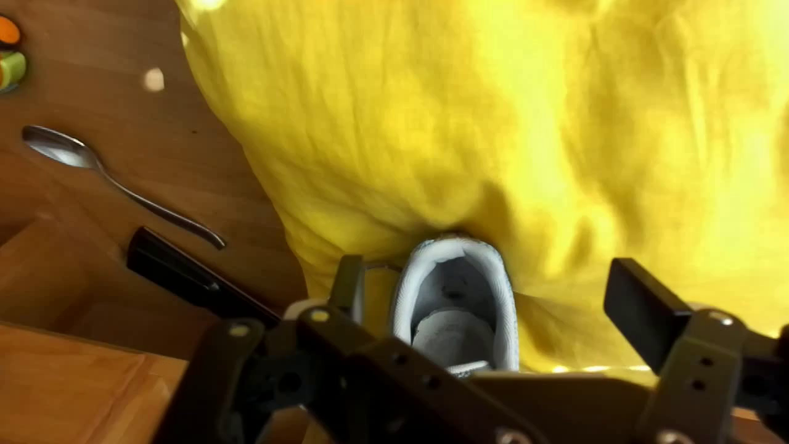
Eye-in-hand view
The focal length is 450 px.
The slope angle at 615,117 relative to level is 33 deg.
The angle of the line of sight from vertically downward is 38 deg.
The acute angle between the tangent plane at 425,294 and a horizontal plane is 55 deg.
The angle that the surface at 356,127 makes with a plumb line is 76 deg.
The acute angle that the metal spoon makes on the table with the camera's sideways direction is 32 deg.
